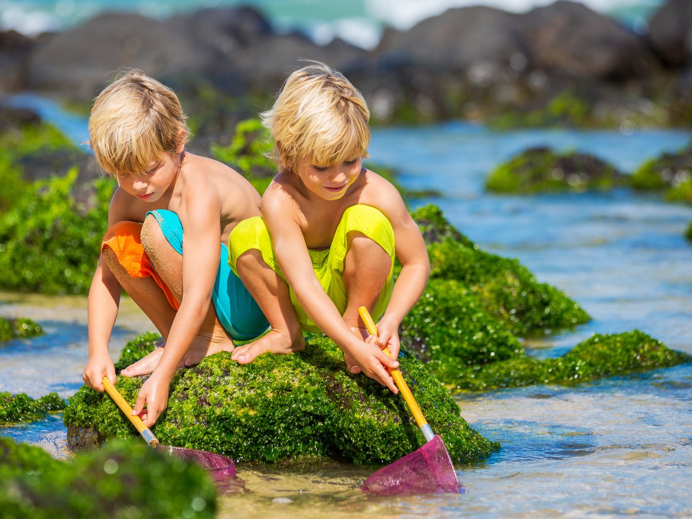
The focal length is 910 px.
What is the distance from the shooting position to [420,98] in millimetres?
22068

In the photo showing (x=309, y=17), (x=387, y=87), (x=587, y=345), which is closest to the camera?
(x=587, y=345)

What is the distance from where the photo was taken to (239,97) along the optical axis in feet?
68.0

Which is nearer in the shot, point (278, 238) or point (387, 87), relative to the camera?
point (278, 238)

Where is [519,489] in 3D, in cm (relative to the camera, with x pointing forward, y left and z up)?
(333, -64, -84)

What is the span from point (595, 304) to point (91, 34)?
24.3 metres

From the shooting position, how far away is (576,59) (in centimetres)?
2386

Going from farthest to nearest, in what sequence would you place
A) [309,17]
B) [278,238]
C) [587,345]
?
[309,17] > [587,345] > [278,238]

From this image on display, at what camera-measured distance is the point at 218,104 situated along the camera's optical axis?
19019 millimetres

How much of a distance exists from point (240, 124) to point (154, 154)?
5.16 metres

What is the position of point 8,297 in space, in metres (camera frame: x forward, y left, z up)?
(6.94, 2.59, -0.29)

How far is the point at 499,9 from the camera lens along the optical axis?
2655 centimetres

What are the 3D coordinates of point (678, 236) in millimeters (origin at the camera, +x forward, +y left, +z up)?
(9256, -3378, 239)

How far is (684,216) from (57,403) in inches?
321

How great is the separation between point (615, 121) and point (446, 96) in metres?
4.53

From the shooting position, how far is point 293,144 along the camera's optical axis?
351cm

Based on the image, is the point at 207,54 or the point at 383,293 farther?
the point at 207,54

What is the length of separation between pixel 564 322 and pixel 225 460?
3268 millimetres

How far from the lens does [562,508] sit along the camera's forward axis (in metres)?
3.14

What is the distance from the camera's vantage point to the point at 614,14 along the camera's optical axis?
141 feet

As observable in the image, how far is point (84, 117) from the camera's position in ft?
71.5

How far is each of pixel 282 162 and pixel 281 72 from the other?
20.8m

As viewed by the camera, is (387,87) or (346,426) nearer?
(346,426)
